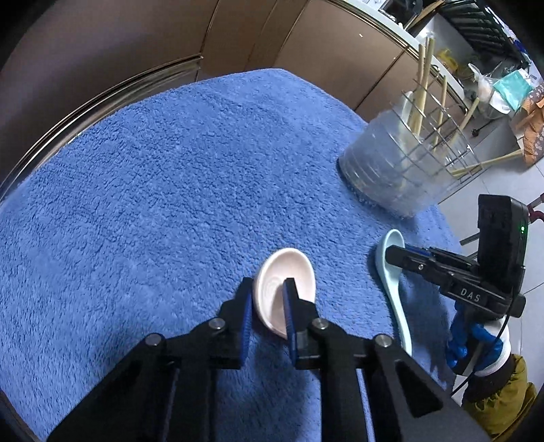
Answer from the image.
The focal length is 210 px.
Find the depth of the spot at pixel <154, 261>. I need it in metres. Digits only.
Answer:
0.101
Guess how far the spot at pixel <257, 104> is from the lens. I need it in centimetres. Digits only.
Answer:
20.9
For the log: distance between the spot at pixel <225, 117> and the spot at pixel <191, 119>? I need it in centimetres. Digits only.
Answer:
3.4
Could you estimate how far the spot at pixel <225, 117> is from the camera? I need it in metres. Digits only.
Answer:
0.177
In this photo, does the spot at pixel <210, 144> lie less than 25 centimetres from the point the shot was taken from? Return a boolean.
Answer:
True
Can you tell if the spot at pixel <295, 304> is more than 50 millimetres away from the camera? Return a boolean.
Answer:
True
